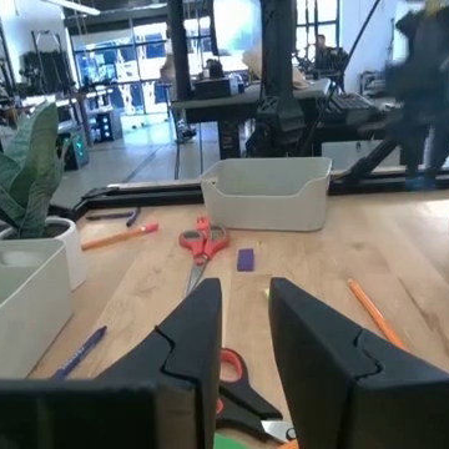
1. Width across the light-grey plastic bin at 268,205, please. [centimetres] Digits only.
17.4
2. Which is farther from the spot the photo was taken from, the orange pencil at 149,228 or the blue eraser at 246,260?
orange pencil
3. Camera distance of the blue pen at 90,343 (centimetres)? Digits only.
38.8
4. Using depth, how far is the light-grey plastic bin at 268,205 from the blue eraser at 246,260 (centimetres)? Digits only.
9.7
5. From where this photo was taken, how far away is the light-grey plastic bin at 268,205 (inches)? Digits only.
22.6
